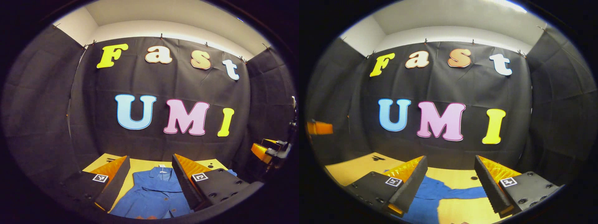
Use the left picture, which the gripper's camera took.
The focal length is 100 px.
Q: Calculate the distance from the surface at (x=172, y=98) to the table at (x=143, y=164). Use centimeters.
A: 65.6 cm
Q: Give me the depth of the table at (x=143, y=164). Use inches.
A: 28.2 in
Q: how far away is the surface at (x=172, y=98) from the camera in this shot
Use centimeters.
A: 75.6 cm
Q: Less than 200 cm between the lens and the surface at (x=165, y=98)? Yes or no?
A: Yes
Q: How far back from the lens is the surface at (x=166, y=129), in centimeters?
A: 77.4 cm
